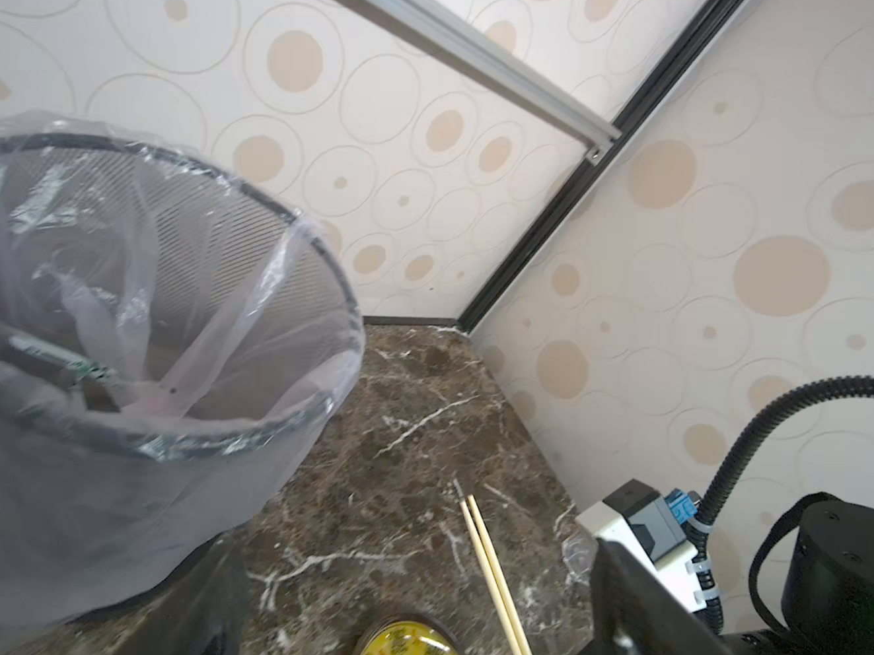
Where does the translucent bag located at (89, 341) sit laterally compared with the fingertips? left: 246 mm
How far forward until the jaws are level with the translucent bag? 228 mm
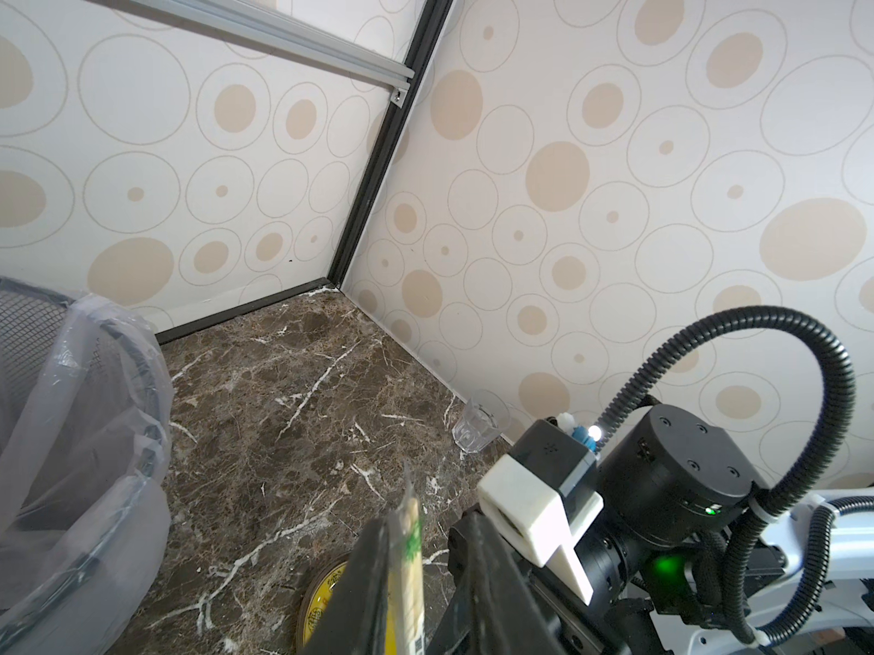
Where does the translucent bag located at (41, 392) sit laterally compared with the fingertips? left: 260 mm
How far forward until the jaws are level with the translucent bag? 139 mm
